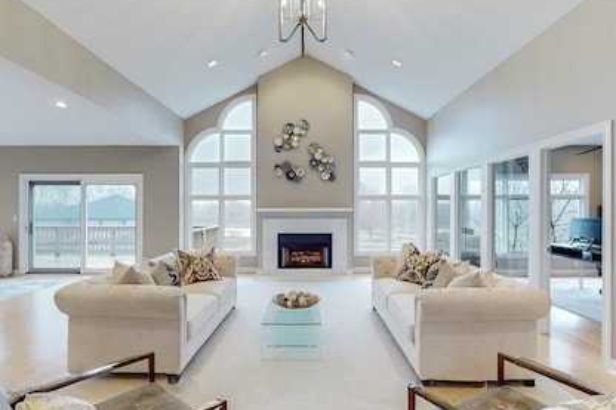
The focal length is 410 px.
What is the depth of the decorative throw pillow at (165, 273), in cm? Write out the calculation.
Opposite edges: (150, 274), (179, 274)
Actual size ≈ 27.9 cm
Size in pixels = 179 − 150 = 29 px
Depth = focal length × actual size / size in pixels = 410 × 27.9 / 29 = 394.4 cm
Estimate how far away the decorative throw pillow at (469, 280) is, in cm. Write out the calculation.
Opposite edges: (451, 279), (493, 279)
Actual size ≈ 33.1 cm
Size in pixels = 493 − 451 = 42 px
Depth = focal length × actual size / size in pixels = 410 × 33.1 / 42 = 323.1 cm
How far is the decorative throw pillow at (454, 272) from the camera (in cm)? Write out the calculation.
Opposite edges: (431, 286), (469, 263)
Actual size ≈ 40.4 cm
Size in pixels = √((469 − 431)² + (286 − 263)²) = 44 px
Depth = focal length × actual size / size in pixels = 410 × 40.4 / 44 = 376.5 cm
